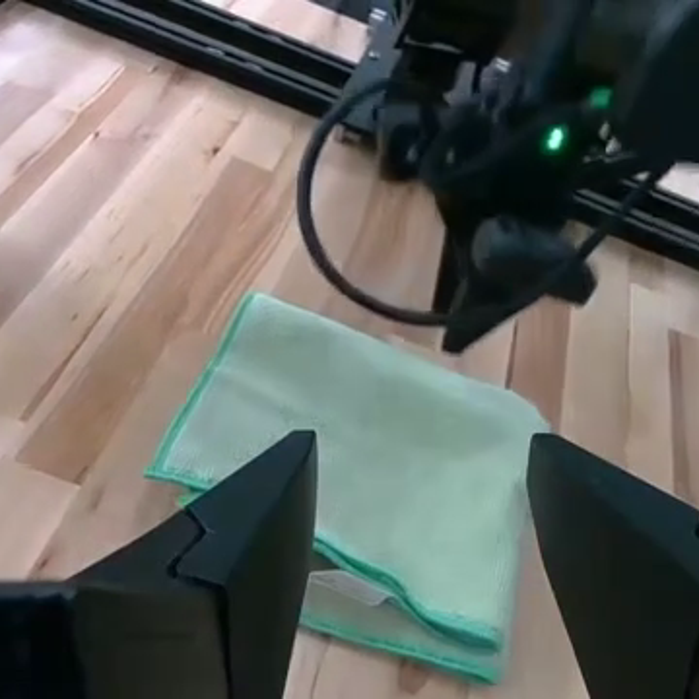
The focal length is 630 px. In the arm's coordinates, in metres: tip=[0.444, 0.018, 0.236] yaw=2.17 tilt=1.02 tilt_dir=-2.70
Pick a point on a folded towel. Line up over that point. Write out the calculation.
Folded towel: at (373, 466)
Where the gripper would land: below the picture
Error right in the picture ~ 0.049 m
Error up in the picture ~ 0.130 m
Picture right, in the arm's axes = (cos(yaw), sin(yaw)) = (cos(2.17), sin(2.17)) = (-0.564, 0.826)
Picture up, in the arm's axes = (-sin(yaw), cos(yaw)) = (-0.826, -0.564)
Move = error right * picture right + error up * picture up = 0.049 * (-0.564, 0.826) + 0.130 * (-0.826, -0.564) = (-0.135, -0.033) m
Goal = tip + move = (0.444, 0.018) + (-0.135, -0.033) = (0.309, -0.015) m
Distance to move = sqrt((-0.135)**2 + (-0.033)**2) = 0.139 m
Lined up before the move (within 0.02 m)? 0.139 >= 0.02, so no
